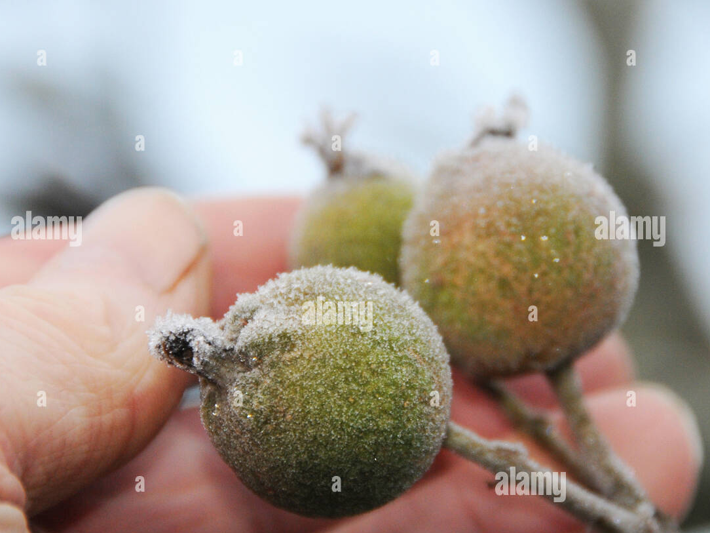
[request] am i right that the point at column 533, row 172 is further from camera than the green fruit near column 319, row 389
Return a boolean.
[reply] true
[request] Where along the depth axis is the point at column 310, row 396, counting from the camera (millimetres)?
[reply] about 129 mm
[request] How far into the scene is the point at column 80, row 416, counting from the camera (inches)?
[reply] about 5.7 in
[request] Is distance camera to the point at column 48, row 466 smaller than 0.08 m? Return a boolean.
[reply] false
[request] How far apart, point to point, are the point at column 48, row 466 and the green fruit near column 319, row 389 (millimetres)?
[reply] about 43 mm
